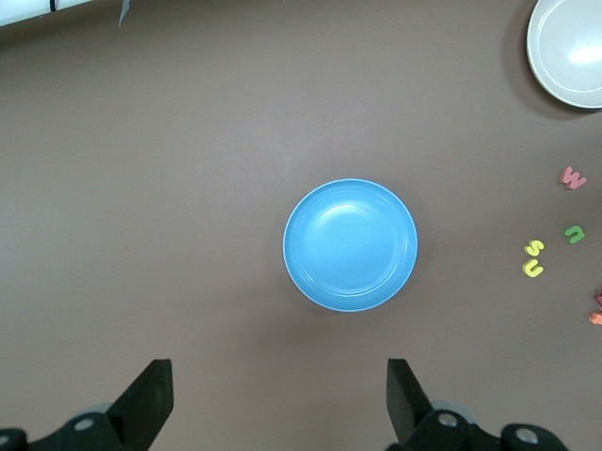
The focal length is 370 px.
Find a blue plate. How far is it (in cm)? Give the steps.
Position in the image: (350, 243)
Edges: (303, 198), (397, 292)
Size in pixels = √((397 - 303)² + (292 - 198)²) = 133 px
Actual size ≈ 19.6 cm
Depth = focal length · actual size / size in pixels = 370 · 19.6 / 133 = 54.5 cm
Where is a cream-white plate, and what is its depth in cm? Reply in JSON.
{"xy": [565, 27], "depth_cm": 51.9}
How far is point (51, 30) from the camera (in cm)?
53.6
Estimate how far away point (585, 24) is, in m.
0.519
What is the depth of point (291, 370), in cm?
57.8
